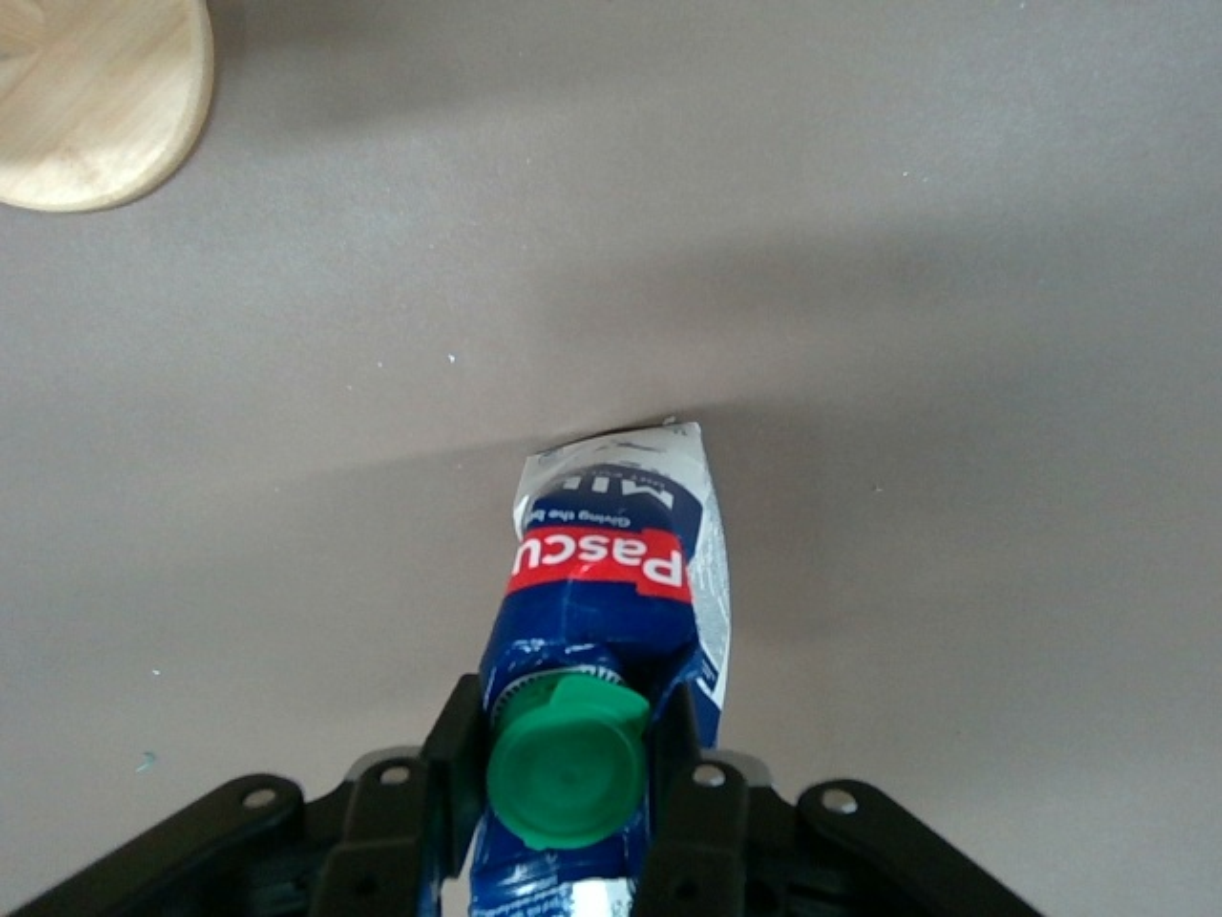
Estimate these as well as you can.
How much jaw opening does the green lid at pixel x=566, y=765 require (meters)? -> 0.028
From where this photo was taken, how far away is the green lid at pixel x=566, y=765 (meters)? -> 0.134
